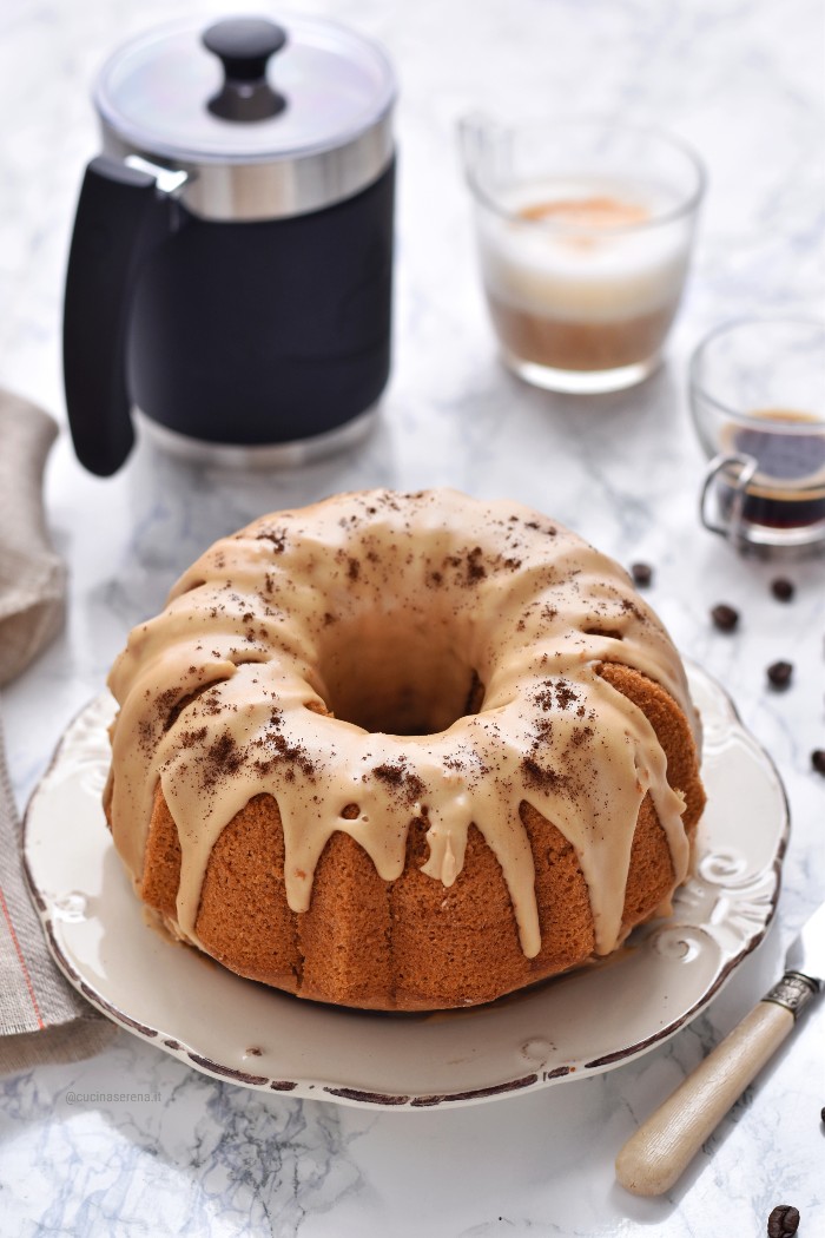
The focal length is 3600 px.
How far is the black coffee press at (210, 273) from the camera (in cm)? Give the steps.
Opposite edges: (230, 17), (230, 460)
Real size ≈ 17.3 cm
Size in pixels = 460 - 17 = 443 px
Distance = focal length × real size / size in pixels = 3600 × 17.3 / 443 = 140.6 cm
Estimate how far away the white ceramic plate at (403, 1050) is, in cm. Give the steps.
Opposite edges: (33, 902), (782, 869)
Real size ≈ 25.6 cm
Size in pixels = √((782 - 33)² + (902 - 869)²) = 750 px
Distance = focal length × real size / size in pixels = 3600 × 25.6 / 750 = 122.9 cm
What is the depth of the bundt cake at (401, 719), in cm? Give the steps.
Opposite edges: (111, 749), (699, 749)
Real size ≈ 19.9 cm
Size in pixels = 699 - 111 = 588 px
Distance = focal length × real size / size in pixels = 3600 × 19.9 / 588 = 121.8 cm
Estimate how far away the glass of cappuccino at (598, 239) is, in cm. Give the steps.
Opposite edges: (582, 118), (582, 394)
Real size ≈ 11.6 cm
Size in pixels = 394 - 118 = 276 px
Distance = focal length × real size / size in pixels = 3600 × 11.6 / 276 = 151.3 cm
